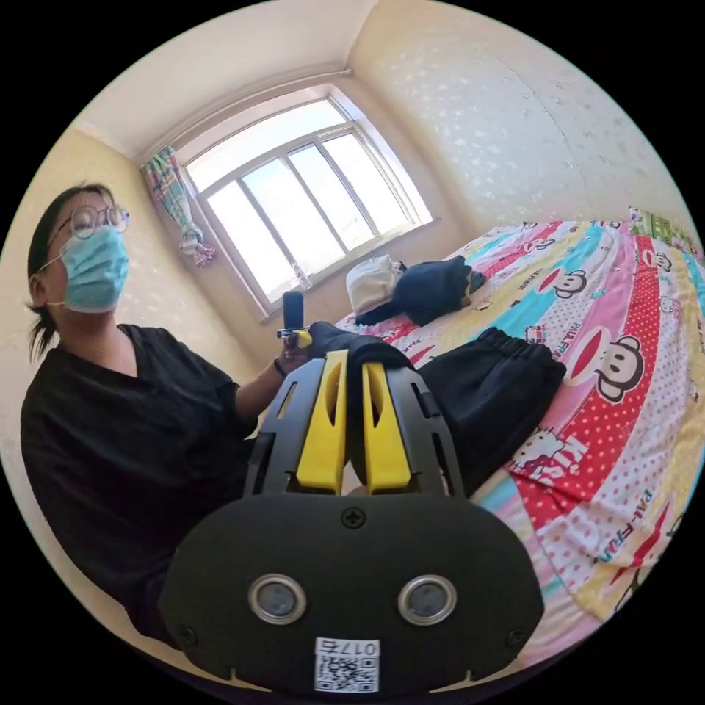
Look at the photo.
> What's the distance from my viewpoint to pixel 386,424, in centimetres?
Approx. 7.6 cm
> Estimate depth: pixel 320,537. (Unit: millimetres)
Approx. 40 mm
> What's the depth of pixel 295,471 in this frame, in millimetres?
Approx. 62 mm
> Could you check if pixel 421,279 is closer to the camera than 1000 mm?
Yes
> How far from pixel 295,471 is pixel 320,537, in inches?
Approx. 1.0 in
